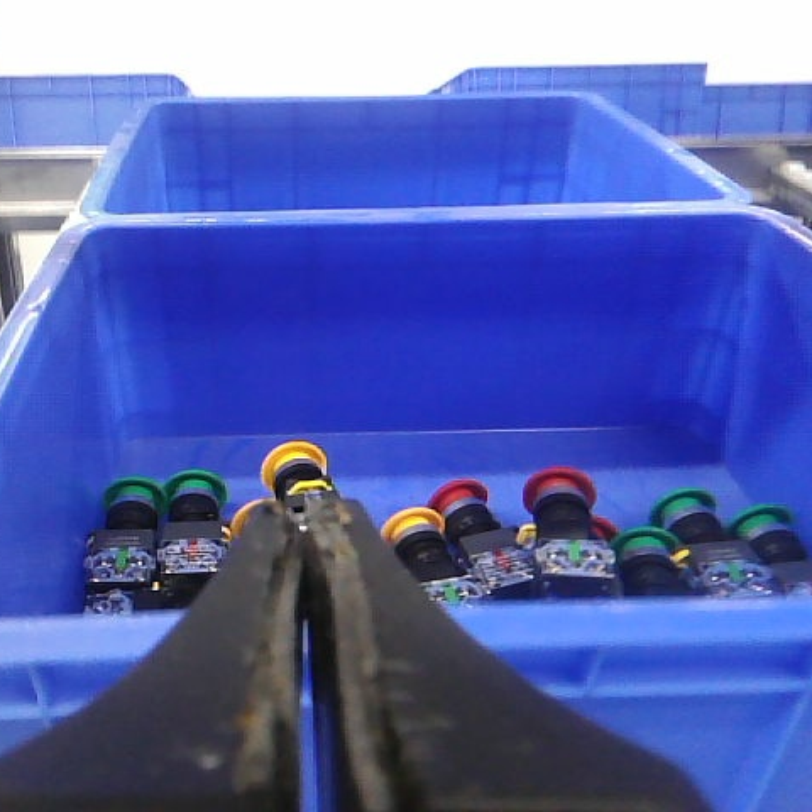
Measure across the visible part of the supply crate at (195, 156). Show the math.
Physical span ≈ 43.3 cm
Edges: (104, 159), (679, 147)
Apparent span = sqrt((679 - 104)^2 + (159 - 147)^2) = 575 px
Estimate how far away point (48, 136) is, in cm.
151.5
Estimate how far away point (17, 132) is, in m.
1.514
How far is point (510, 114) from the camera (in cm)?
79.7
